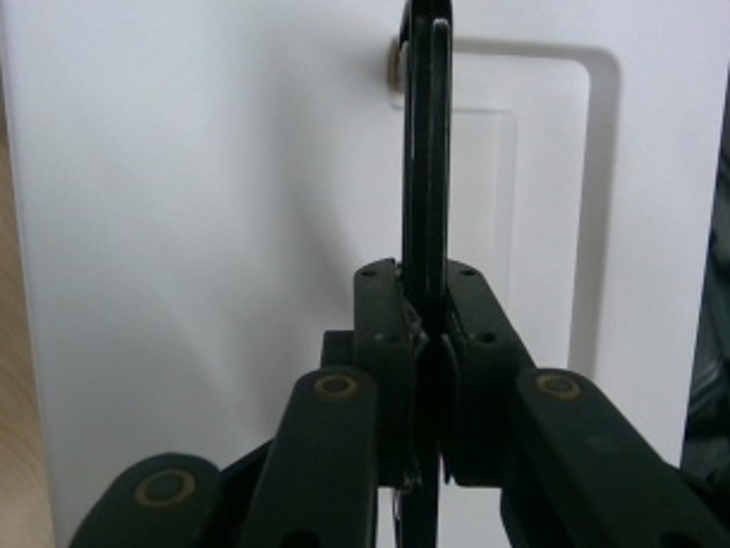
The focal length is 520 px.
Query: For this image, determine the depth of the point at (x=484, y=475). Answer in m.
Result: It's about 0.081 metres away.
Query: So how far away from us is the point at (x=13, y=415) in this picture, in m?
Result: Roughly 0.299 metres.
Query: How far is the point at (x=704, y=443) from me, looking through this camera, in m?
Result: It's roughly 1.297 metres from the lens.
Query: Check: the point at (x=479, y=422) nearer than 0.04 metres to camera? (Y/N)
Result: N
